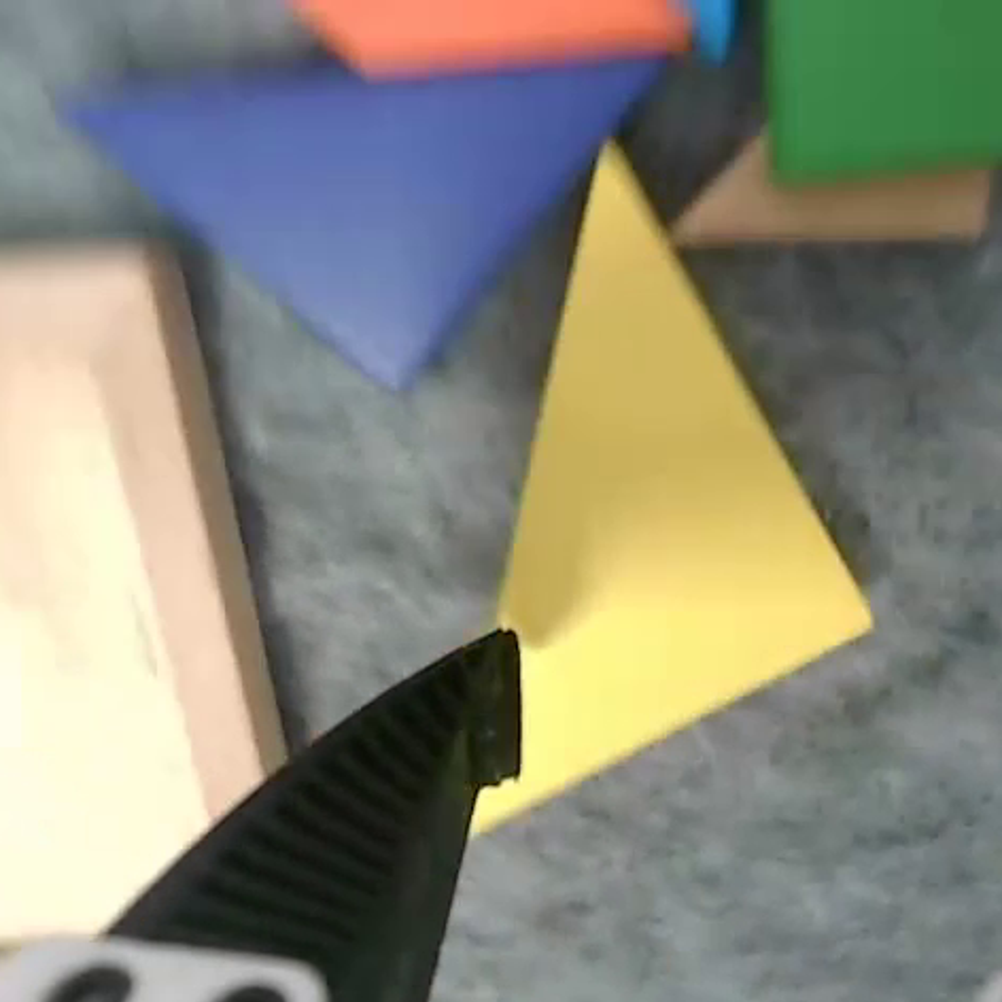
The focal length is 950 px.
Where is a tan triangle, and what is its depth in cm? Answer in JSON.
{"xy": [741, 206], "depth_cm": 10.6}
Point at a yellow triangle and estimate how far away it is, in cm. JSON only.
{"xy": [680, 574], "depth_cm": 12.9}
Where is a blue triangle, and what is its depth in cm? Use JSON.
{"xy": [374, 200], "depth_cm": 10.8}
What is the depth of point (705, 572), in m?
0.13
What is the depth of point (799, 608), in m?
0.13
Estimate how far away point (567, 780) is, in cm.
14.3
